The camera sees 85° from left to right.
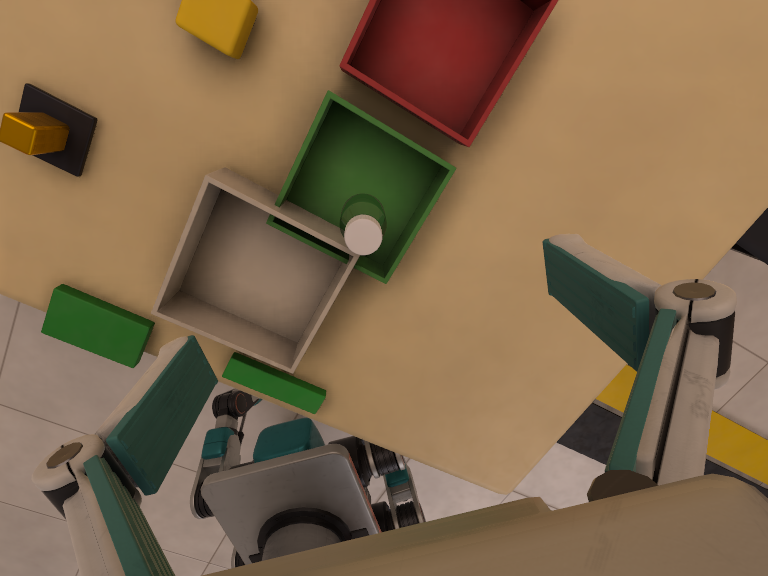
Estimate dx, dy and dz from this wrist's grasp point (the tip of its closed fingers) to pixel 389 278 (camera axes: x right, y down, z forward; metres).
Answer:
(0.010, -0.020, 0.243)

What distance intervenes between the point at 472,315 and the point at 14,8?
508 millimetres

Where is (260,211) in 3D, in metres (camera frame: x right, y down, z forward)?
(-0.125, -0.077, 0.420)

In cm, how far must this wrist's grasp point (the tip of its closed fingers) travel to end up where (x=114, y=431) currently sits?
9.5

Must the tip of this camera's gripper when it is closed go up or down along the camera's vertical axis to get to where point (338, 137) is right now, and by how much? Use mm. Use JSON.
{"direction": "up", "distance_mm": 154}

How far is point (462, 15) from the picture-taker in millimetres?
362

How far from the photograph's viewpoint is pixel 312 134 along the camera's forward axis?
1.179 feet

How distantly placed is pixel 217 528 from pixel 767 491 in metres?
2.21

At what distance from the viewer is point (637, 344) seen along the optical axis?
0.12 metres

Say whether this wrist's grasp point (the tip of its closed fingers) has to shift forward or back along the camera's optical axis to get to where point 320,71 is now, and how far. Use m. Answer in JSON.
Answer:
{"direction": "forward", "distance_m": 0.204}

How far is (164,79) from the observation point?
0.37 metres

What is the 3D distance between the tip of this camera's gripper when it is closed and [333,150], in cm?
27.3

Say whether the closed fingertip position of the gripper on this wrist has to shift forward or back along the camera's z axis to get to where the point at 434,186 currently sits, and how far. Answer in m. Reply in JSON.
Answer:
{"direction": "forward", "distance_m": 0.228}

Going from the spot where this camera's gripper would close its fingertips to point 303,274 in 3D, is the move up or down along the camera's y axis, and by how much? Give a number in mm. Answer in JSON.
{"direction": "up", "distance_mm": 25}

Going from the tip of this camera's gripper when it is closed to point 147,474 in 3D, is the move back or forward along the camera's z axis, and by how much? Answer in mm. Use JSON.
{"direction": "back", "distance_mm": 47}

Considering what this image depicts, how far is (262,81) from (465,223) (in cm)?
23.8

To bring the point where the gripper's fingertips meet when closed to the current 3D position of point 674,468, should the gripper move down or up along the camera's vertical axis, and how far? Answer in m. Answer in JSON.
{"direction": "down", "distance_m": 0.021}

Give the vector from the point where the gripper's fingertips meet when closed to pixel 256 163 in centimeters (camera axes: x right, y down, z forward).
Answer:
(-11.9, -13.2, 23.2)

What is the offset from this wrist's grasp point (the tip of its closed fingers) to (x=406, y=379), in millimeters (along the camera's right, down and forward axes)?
(33, 102, 339)

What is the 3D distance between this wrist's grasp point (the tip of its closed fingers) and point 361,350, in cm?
32.7
